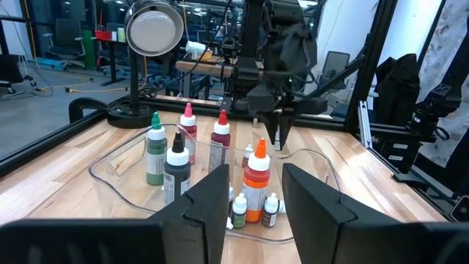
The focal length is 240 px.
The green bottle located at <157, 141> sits 37 centimeters from the camera.
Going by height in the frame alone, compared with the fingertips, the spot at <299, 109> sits higher.
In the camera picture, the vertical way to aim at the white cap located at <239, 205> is down.
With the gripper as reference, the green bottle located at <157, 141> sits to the left.
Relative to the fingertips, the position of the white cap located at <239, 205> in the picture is lower.
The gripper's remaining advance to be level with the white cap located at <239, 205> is 17 centimeters.
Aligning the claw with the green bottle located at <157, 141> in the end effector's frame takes 13 centimeters left and 8 centimeters down.
